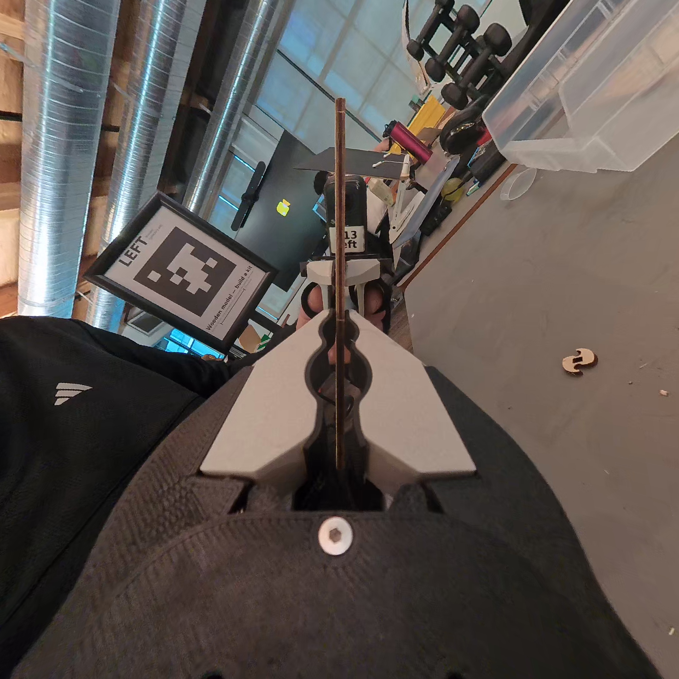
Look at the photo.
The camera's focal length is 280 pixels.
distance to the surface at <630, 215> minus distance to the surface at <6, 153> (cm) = -223
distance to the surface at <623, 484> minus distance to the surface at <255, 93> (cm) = -403
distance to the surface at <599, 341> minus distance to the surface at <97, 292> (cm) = -353
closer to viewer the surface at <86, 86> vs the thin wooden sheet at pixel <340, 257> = thin wooden sheet at pixel <340, 257>
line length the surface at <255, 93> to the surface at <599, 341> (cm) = 555
